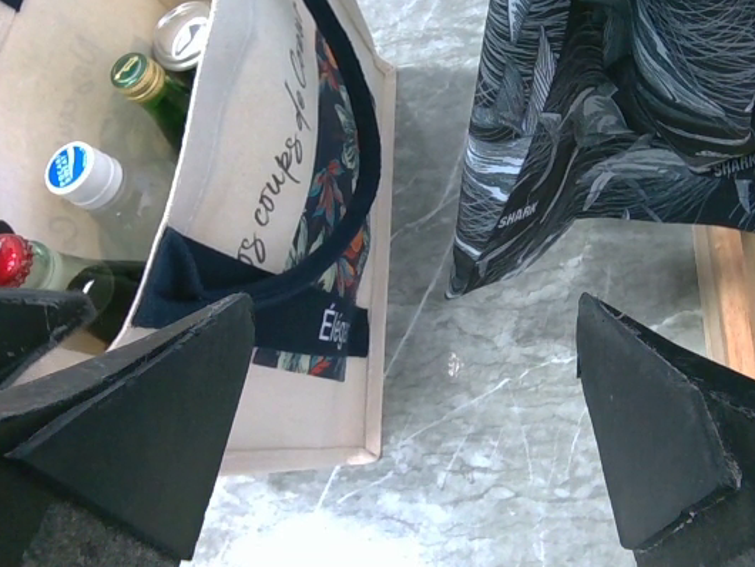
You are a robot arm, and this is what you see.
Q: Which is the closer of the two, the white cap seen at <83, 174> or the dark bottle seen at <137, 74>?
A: the white cap
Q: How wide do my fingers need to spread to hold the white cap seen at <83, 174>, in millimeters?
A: about 35 mm
